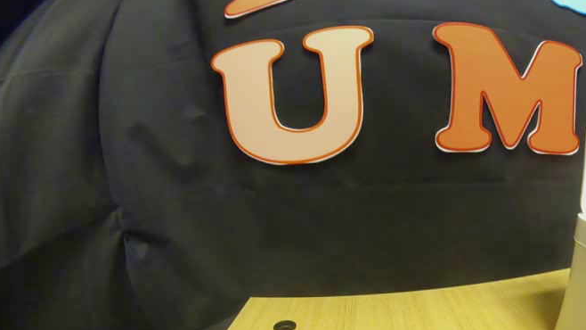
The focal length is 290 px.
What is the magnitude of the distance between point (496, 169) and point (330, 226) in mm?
384

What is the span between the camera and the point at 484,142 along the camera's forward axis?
0.47 m

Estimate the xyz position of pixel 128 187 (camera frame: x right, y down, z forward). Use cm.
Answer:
(-45.8, 4.0, 69.6)

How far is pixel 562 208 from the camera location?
414mm

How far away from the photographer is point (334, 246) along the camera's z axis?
59.9 centimetres

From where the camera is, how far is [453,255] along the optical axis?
20.63 inches

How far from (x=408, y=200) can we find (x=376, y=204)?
0.224 ft

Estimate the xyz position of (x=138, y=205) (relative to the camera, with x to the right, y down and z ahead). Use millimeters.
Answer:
(-428, 95, 696)

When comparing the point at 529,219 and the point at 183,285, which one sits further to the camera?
the point at 183,285

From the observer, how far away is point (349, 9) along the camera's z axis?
52.1 cm

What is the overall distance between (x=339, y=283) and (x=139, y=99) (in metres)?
0.74

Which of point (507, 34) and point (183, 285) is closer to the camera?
point (507, 34)

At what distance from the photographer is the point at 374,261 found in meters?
0.58

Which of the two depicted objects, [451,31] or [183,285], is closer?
[451,31]

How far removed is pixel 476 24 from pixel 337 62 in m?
0.30

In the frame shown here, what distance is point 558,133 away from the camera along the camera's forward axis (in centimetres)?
40.6

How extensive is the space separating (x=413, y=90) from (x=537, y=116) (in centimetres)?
27.3

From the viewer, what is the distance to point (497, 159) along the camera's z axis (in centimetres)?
47.4

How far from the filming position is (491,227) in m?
0.49

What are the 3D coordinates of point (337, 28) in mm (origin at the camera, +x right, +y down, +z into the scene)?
(68, -324, 530)

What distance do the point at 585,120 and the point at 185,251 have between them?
1025mm
